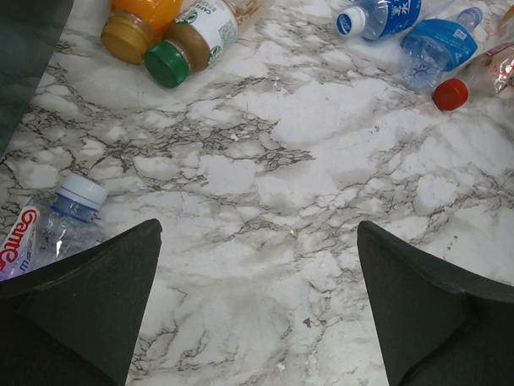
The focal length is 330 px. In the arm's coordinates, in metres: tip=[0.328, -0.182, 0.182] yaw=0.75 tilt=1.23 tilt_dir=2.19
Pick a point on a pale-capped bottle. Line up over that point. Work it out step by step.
Pale-capped bottle: at (38, 230)
Going straight down, the gripper lands at: (200, 265)
Gap right in the image ≈ -0.122 m
Gap up in the image ≈ 0.016 m
Image right, in the arm's axes = (cos(yaw), sin(yaw)) = (cos(0.75), sin(0.75)) = (0.732, 0.682)
Image up, in the arm's axes = (-sin(yaw), cos(yaw)) = (-0.682, 0.732)
Move = gap right * image right + gap up * image up = -0.122 * (0.732, 0.682) + 0.016 * (-0.682, 0.732) = (-0.100, -0.071) m
Target = tip + move = (0.328, -0.182) + (-0.100, -0.071) = (0.228, -0.253) m
Distance to move = sqrt((-0.100)^2 + (-0.071)^2) = 0.123 m
Lined up before moving (within 0.02 m)? 0.123 >= 0.02, so no
